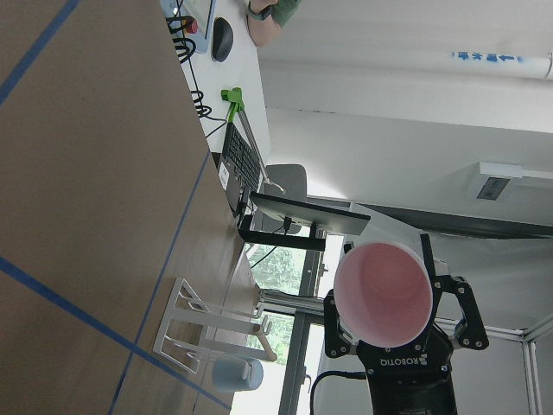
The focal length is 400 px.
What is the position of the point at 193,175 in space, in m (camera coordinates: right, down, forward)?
(-0.156, -0.063, 0.750)

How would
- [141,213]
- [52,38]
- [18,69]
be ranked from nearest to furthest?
1. [18,69]
2. [52,38]
3. [141,213]

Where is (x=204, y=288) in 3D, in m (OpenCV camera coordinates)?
(-0.160, 0.174, 0.888)

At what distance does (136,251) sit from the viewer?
0.579 meters

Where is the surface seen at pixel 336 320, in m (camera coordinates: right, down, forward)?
(0.060, 0.112, 0.408)

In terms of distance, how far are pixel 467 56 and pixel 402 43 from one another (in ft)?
1.493

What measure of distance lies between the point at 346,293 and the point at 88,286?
0.306 meters

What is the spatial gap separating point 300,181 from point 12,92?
199.1 cm

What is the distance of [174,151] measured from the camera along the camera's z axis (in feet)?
2.168

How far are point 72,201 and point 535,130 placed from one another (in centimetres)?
239.4

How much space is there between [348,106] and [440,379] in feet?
7.012

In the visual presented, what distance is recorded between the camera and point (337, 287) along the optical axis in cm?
38.5

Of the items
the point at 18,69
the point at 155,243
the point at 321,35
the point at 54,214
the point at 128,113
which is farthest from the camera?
the point at 321,35

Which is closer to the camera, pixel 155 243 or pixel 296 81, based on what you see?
pixel 155 243

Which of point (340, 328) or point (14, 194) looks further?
point (340, 328)

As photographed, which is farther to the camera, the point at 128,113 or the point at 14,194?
the point at 128,113

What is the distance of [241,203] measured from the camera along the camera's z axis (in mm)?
1297

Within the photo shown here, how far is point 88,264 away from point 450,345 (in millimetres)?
404

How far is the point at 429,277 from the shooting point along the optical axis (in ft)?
1.259

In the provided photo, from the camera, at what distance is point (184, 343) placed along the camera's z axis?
28.56 inches

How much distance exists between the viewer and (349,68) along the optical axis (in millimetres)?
2481

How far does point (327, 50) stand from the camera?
243.6cm

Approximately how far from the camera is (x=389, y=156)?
2.563m
